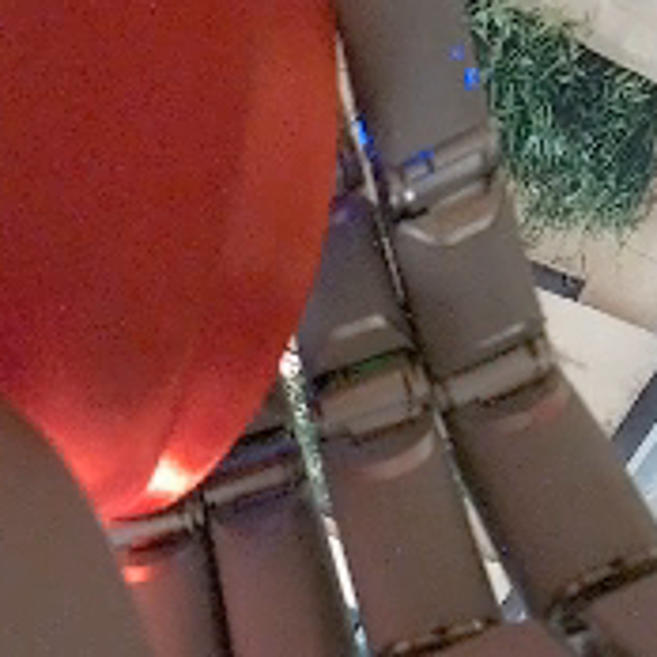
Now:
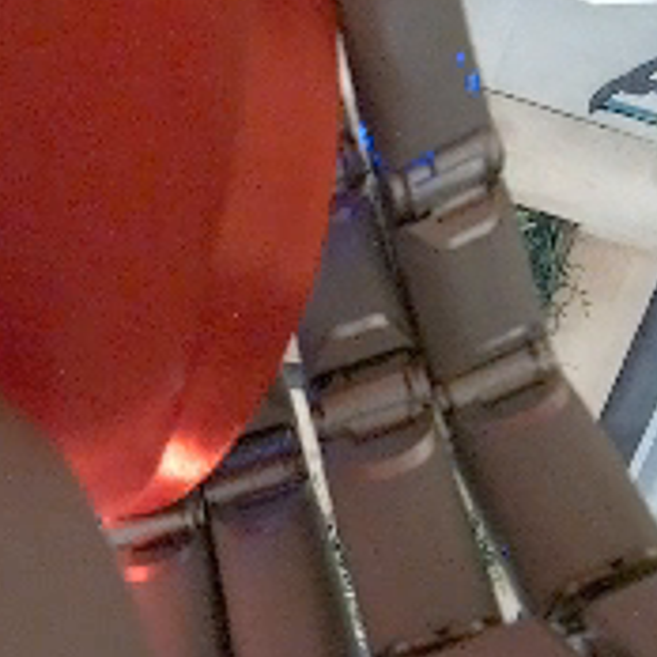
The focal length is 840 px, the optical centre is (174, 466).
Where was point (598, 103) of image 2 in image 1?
out of view
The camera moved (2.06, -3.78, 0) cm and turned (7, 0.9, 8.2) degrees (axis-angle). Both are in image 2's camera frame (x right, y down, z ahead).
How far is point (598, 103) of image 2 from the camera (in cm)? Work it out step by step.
In image 1: out of view, so can't triangulate
Depth ~ 50.6 cm
